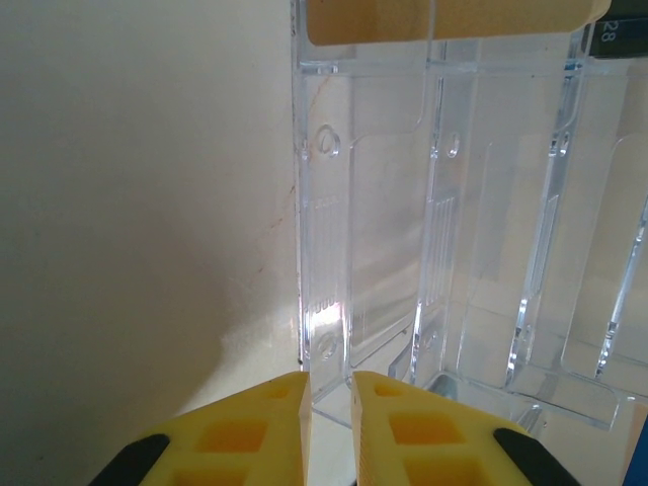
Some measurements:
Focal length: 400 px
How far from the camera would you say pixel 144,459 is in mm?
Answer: Roughly 57 mm
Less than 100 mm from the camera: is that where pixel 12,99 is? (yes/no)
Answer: Yes
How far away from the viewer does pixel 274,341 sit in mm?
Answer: Roughly 107 mm
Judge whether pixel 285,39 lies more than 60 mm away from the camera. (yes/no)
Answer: Yes
